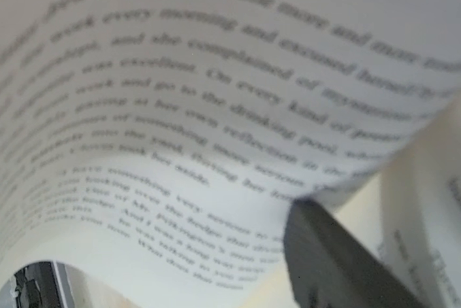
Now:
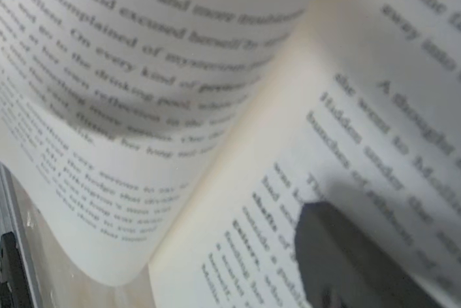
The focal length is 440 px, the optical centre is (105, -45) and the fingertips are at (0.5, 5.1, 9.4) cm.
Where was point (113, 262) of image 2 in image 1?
out of view
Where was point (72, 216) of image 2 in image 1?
[157, 264]
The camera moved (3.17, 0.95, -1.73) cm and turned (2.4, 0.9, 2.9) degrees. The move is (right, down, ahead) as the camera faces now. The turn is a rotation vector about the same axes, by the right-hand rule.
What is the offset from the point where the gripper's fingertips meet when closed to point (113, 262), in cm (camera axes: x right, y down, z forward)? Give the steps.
In image 1: out of view, so can't triangulate
Depth by eye ≈ 14.4 cm
Right of the camera ≈ 0.3 cm
Down from the camera ≈ 9.3 cm
Offset = (right, down, depth) - fingertips = (0.3, 9.3, 14.4) - (0.5, 5.1, 9.4) = (-0.2, 4.2, 5.0) cm
Between the fingers? no
